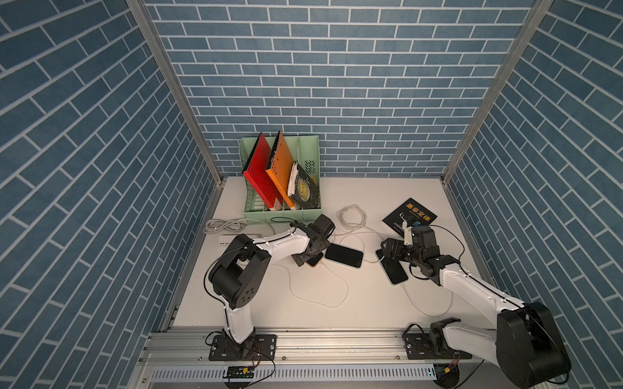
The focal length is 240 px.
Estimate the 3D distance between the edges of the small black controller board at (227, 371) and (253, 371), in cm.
8.2
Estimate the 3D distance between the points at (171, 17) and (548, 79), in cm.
115.9
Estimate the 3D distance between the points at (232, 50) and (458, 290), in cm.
98.7
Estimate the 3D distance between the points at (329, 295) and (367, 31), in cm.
90.0
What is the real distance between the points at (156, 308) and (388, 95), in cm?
113.5
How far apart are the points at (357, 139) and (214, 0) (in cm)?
68.6
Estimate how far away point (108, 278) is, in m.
0.622
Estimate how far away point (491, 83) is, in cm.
89.7
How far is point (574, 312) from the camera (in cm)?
63.8
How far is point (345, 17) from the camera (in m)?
0.736
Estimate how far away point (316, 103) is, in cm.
95.6
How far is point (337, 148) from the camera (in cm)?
112.7
